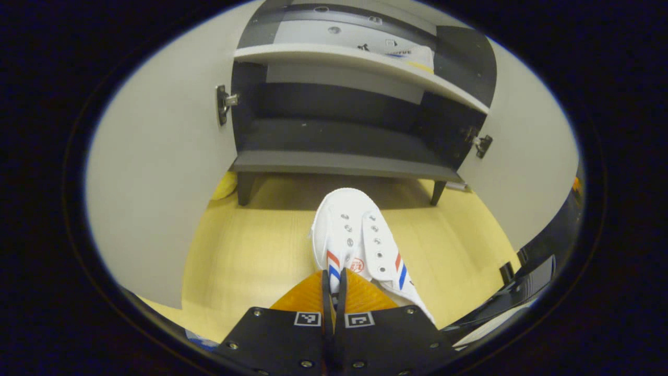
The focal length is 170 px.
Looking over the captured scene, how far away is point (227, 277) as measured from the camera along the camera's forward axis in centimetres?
14.2

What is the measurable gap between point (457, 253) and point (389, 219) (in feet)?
0.47

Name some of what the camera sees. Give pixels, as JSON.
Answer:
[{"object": "white shoe", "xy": [355, 237]}, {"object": "open shoe cabinet", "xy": [339, 156]}]

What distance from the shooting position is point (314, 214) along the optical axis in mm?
237

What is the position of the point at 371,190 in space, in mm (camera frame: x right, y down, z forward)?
(67, 1, 293)

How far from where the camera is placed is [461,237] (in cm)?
22.7

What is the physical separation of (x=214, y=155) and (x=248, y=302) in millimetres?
179

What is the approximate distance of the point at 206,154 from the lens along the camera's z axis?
11.2 centimetres

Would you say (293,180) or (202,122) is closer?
(202,122)

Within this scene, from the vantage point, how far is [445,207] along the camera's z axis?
0.28 metres

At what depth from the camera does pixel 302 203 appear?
0.25 metres

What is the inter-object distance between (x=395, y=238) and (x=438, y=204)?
146 mm

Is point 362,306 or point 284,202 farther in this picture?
point 284,202

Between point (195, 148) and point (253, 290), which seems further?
point (253, 290)

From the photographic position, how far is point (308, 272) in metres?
0.17

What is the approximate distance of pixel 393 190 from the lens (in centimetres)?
30.2

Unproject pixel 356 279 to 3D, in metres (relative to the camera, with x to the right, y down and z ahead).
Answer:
(0.016, 0.075, 0.106)

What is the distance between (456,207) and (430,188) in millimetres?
79
